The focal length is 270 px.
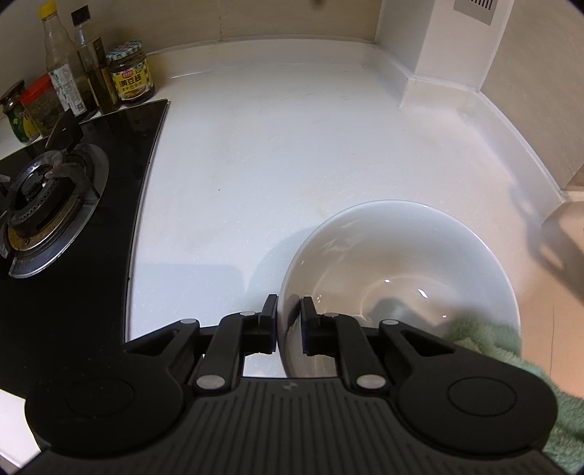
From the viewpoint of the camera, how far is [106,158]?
273 millimetres

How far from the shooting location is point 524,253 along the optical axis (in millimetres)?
242

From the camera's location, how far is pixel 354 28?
370 millimetres

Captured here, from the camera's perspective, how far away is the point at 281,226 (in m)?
0.242

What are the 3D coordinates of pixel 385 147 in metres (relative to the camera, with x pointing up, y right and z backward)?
(0.113, 0.115, -0.309)

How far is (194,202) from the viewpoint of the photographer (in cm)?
25.2

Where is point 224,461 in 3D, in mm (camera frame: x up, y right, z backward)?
(-41, -13, -37)

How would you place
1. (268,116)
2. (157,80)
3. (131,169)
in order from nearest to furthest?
(131,169), (268,116), (157,80)

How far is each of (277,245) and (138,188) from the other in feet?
0.537

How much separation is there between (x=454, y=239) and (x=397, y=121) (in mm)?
257

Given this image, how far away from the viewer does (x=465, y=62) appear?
0.295 metres

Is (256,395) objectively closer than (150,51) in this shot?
Yes

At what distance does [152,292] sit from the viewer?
0.203m

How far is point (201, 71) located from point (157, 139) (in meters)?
0.195

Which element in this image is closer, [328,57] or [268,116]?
[268,116]

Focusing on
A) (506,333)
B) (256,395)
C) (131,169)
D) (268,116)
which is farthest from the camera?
(268,116)

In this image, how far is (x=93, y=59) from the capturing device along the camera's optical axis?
25.5 cm

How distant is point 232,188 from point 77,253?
0.176 m

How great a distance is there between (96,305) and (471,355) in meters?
0.257

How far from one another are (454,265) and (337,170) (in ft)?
0.539

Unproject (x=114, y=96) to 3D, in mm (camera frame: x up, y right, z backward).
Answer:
(230, -287, -325)

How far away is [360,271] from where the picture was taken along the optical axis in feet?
0.595

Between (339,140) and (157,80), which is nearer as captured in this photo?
(339,140)
